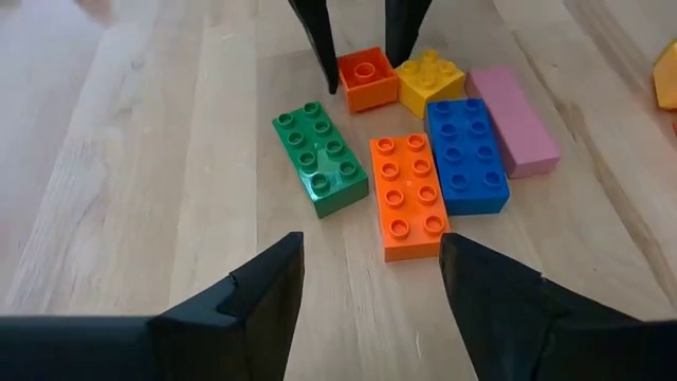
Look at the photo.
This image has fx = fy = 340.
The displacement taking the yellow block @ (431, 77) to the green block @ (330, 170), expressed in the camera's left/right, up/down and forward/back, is 5.9 cm to the left, 5.7 cm down and 2.2 cm back.
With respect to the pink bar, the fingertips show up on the left side of the frame.
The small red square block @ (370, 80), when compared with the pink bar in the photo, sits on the left.
